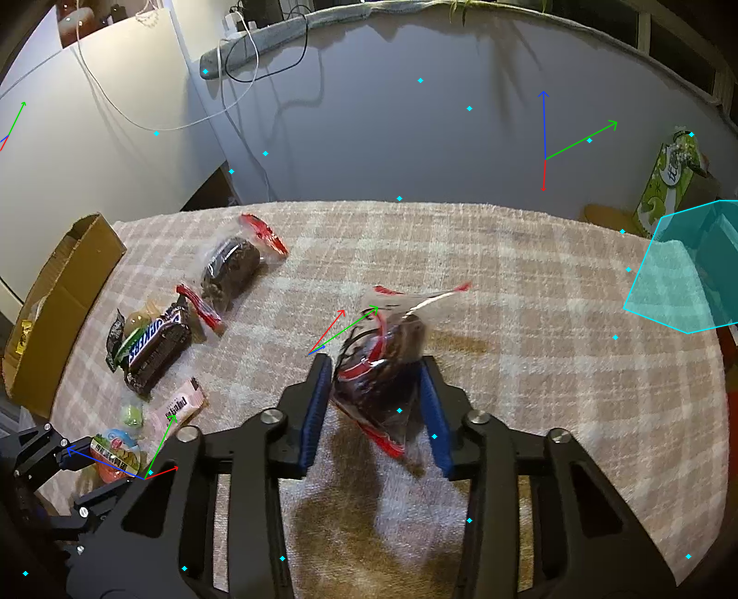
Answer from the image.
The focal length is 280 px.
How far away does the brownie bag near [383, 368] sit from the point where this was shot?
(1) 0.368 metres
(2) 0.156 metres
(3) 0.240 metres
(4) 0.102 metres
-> 4
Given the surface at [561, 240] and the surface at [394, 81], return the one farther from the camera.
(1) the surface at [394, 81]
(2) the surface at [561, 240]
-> 1
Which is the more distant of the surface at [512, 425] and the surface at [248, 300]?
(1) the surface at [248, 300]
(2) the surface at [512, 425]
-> 1
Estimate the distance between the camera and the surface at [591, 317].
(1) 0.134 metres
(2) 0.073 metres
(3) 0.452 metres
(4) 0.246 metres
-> 1
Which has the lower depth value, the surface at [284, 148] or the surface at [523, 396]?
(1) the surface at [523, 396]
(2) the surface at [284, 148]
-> 1
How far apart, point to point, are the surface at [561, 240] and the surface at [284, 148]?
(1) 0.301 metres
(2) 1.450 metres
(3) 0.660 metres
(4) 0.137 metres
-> 3
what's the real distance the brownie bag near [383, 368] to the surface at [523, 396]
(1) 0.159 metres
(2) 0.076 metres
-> 2
